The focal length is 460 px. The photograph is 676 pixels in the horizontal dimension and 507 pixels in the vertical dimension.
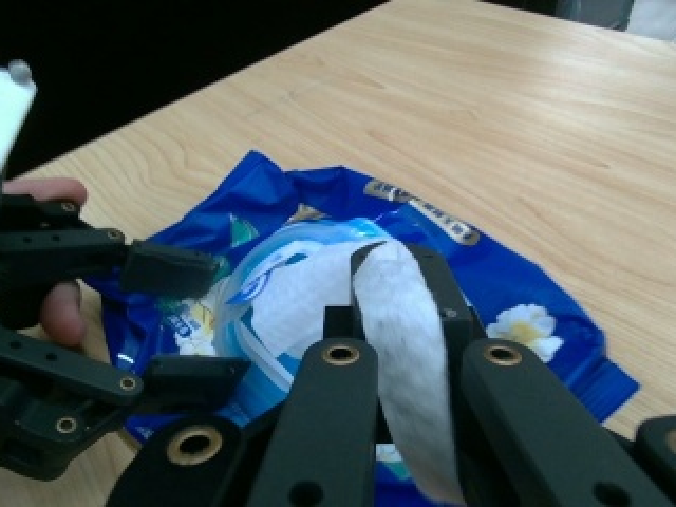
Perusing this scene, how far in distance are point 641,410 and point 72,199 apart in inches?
9.66

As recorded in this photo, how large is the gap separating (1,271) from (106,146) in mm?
213

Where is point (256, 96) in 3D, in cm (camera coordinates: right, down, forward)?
(-6.5, -12.8, 37.4)

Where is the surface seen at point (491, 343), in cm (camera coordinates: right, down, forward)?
(2.4, 1.4, 7.2)

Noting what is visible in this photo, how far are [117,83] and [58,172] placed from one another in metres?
0.517

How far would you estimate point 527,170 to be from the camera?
27.2 centimetres

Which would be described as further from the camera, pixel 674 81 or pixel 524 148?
pixel 674 81

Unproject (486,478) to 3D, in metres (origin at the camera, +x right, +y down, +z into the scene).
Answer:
(0.021, 0.032, 0.064)

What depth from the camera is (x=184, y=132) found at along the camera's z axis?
0.349m

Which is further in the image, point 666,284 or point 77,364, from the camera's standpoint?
point 666,284

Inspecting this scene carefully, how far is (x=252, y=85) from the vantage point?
1.275ft

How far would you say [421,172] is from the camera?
11.15 inches

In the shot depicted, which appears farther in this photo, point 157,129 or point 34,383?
point 157,129

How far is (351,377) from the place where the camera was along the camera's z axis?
0.065 m

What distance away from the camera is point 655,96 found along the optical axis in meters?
0.310

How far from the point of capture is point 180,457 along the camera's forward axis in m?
0.055

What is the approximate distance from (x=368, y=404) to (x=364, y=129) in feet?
0.932

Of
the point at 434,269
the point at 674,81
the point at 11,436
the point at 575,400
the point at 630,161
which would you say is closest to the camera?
the point at 575,400

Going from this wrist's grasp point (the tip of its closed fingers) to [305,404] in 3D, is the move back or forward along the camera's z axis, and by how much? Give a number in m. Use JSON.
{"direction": "back", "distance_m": 0.052}

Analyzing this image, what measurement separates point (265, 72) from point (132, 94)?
0.496 meters

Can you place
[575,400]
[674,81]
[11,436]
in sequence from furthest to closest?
[674,81]
[11,436]
[575,400]

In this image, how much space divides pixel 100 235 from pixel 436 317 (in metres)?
0.164

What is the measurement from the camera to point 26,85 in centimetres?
14.1

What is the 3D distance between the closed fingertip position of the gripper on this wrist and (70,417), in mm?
100

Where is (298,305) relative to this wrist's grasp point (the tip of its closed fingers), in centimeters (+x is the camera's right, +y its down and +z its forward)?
(-2.6, 1.1, 4.6)

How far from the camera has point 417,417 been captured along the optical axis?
0.248ft

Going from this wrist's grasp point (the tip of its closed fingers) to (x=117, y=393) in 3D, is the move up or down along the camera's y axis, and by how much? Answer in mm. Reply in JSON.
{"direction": "down", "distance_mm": 35}
